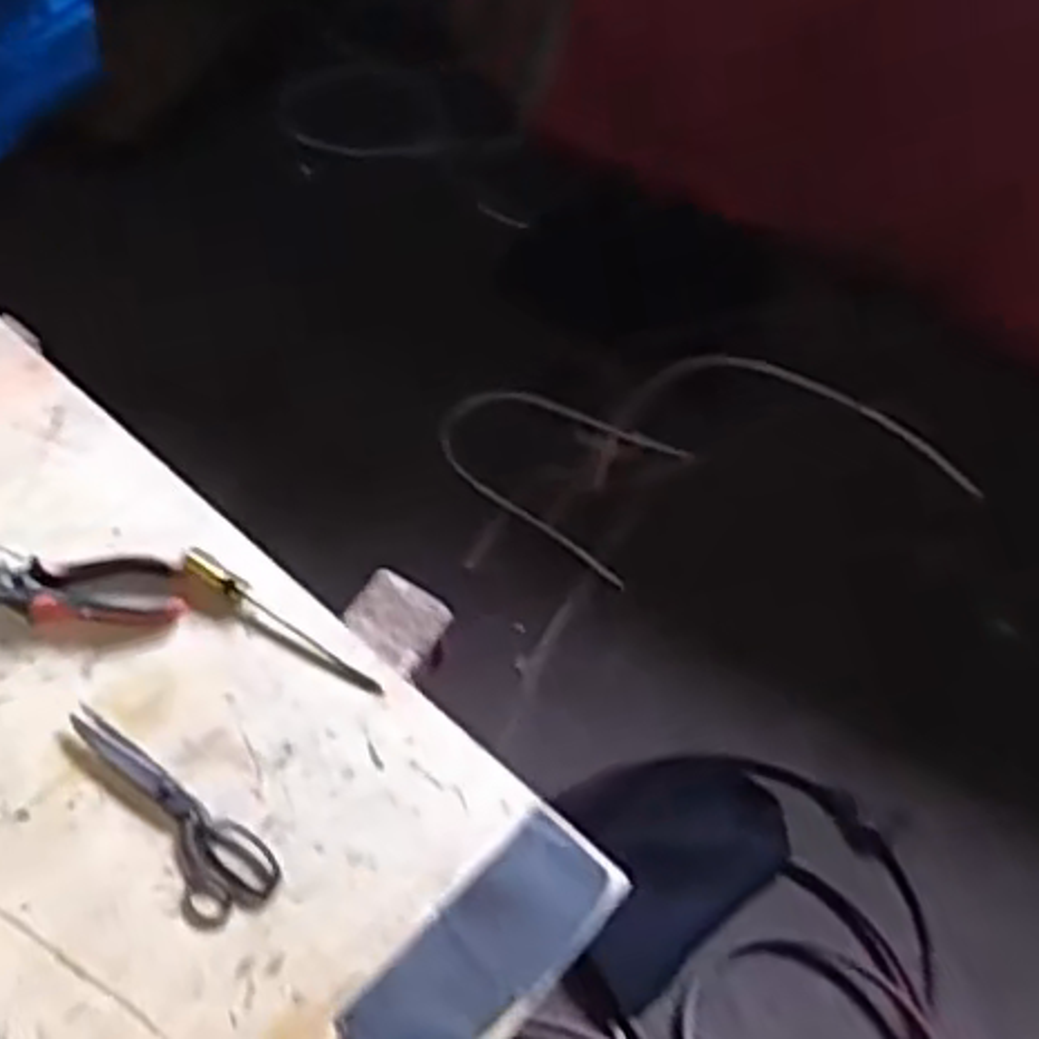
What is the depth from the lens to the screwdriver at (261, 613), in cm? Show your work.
Edges: (187, 550), (382, 696)
Real span across the view ≈ 19.3 cm
Apparent span = sqrt((382 - 187)^2 + (696 - 550)^2) = 244 px
Focal length ≈ 1240 px
Depth = focal length * real span / apparent span = 1240 * 19.3 / 244 = 98.1 cm
